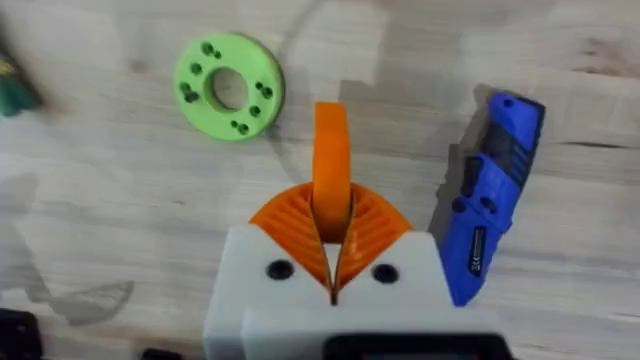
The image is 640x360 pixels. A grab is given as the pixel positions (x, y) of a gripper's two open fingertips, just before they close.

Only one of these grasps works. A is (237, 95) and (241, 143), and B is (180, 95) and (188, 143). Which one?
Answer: A

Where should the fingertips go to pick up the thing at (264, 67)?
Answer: [[203, 24], [231, 83]]

